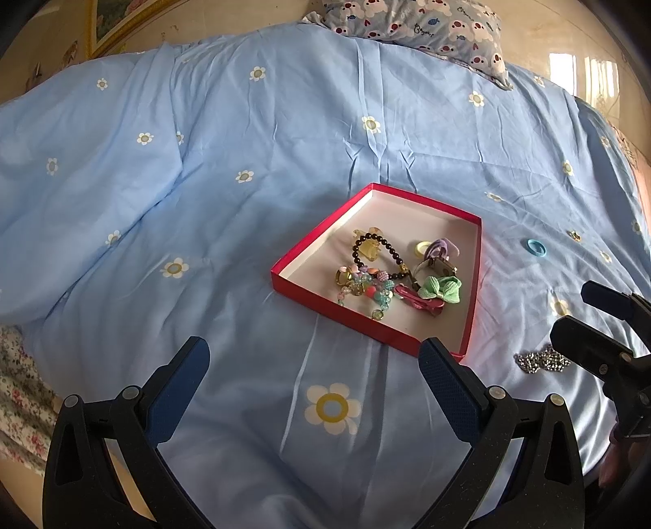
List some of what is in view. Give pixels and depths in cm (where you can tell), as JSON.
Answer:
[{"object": "silver chain", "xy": [539, 359]}, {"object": "shallow red box", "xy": [472, 301], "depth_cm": 23.6}, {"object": "blue hair tie", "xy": [536, 247]}]

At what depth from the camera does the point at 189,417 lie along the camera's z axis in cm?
19.6

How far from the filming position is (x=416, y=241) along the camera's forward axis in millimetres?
346

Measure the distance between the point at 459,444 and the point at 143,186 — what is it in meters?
0.76

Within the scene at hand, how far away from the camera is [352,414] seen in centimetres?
17.6

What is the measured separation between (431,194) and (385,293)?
0.930 feet

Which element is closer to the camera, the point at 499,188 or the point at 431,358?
the point at 431,358

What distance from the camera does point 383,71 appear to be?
1.535ft

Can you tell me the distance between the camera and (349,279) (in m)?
0.28

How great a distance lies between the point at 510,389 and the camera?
0.526 ft

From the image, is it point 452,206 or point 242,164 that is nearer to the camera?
point 452,206

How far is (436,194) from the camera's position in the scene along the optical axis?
0.43m

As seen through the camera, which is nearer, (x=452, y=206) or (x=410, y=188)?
(x=452, y=206)

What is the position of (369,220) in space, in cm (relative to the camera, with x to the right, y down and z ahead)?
(9.0, -7.6, 39.0)

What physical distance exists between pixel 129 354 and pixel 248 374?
7.00 inches

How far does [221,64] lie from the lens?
506 millimetres

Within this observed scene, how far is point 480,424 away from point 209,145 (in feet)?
2.51

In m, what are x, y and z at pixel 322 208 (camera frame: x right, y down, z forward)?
(0.017, -0.108, 0.451)
